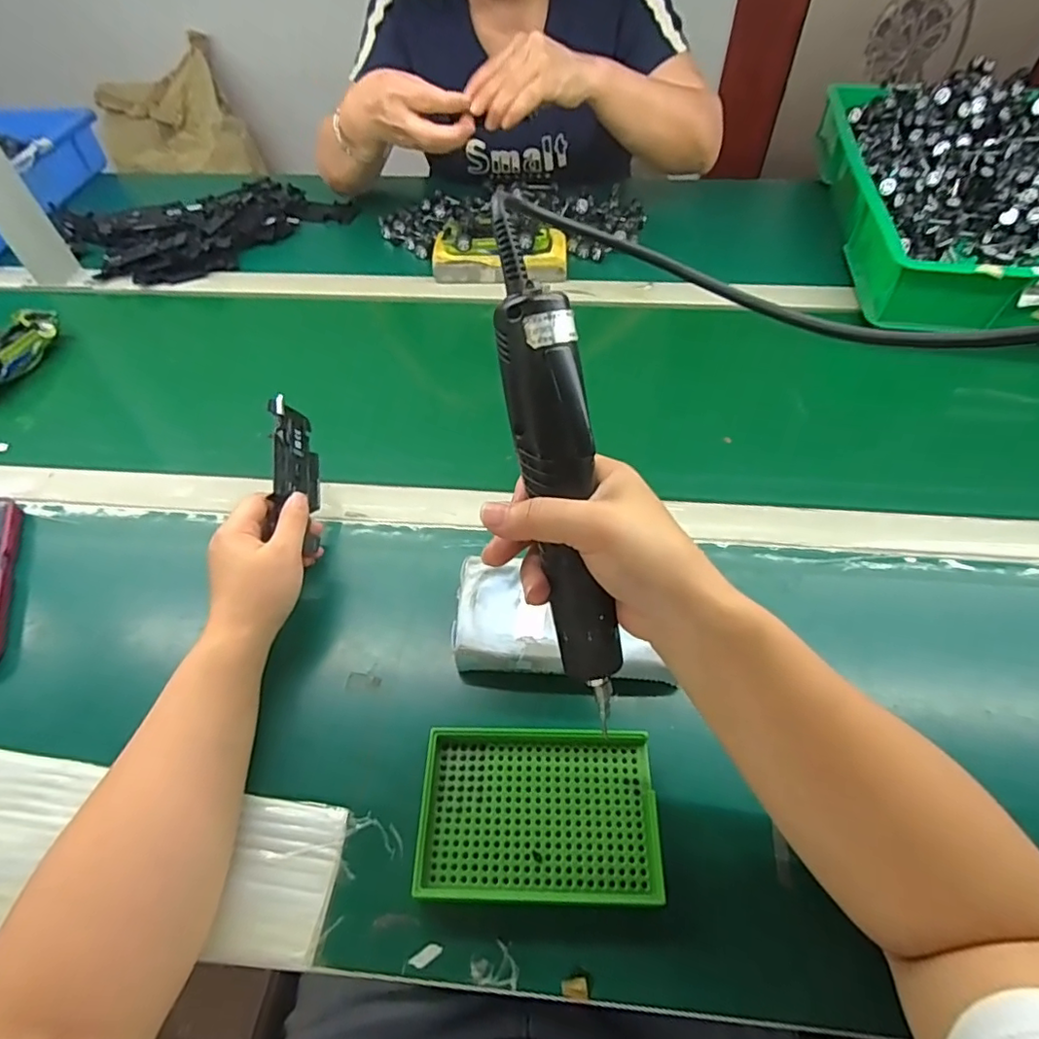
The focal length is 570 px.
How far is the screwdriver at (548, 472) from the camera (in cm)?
28.3
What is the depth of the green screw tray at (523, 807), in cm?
34.3
